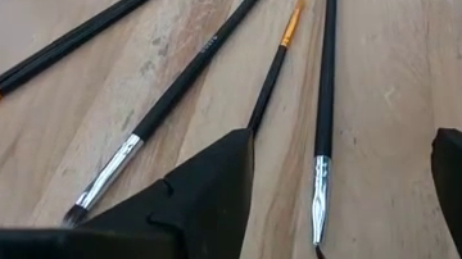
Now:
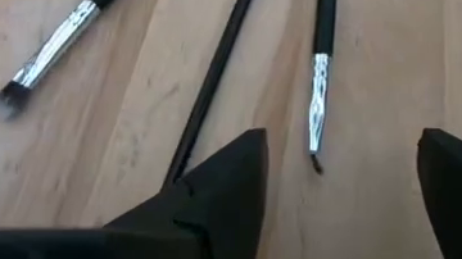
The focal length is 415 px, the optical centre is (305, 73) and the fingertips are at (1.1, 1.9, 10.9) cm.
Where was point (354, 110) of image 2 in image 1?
[355, 204]
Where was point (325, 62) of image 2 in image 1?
[325, 162]
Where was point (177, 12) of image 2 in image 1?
[203, 136]
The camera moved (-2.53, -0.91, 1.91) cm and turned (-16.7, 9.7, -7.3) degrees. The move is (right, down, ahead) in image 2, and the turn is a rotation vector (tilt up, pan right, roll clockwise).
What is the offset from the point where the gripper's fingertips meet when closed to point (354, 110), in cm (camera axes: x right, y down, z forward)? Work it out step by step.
Match in image 1: (355, 204)
Lens distortion: small
With the camera's turn undone = (355, 204) rotated by (16.7, -9.7, 7.3) degrees = (275, 79)
Disparity in x = 275 - 354 = -79 px
Pixels from centre = 275 - 305 = -30 px
Depth = (focal length · move right - pixels from centre · move ahead) / disparity = (415 · (-2.53) - (-30) · 1.91) / (-79) = (-1049.95 - (-57.3)) / (-79) = -992.65 / (-79) = 12.6 cm
Right of the camera = (x - centre x) · depth / focal length = (354 - 305) · 12.6 / 415 = 1.5 cm
Down from the camera = (y - centre y) · depth / focal length = (110 - 73) · 12.6 / 415 = 1.1 cm
From the fingertips = (right, down, depth) - fingertips = (1.5, 1.1, 12.6) - (1.1, 1.9, 10.9) = (0.4, -0.8, 1.7) cm
Between the fingers? no
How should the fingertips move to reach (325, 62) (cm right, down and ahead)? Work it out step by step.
Match in image 1: (325, 162)
Lens distortion: small
With the camera's turn undone = (325, 162) rotated by (16.7, -9.7, 7.3) degrees = (251, 37)
Disparity in x = 251 - 325 = -74 px
Pixels from centre = 251 - 305 = -54 px
Depth = (focal length · move right - pixels from centre · move ahead) / disparity = (415 · (-2.53) - (-54) · 1.91) / (-74) = (-1049.95 - (-103.14)) / (-74) = -946.81 / (-74) = 12.8 cm
Right of the camera = (x - centre x) · depth / focal length = (325 - 305) · 12.8 / 415 = 0.6 cm
Down from the camera = (y - centre y) · depth / focal length = (62 - 73) · 12.8 / 415 = -0.3 cm
From the fingertips = (right, down, depth) - fingertips = (0.6, -0.3, 12.8) - (1.1, 1.9, 10.9) = (-0.5, -2.2, 1.9) cm
Between the fingers? no
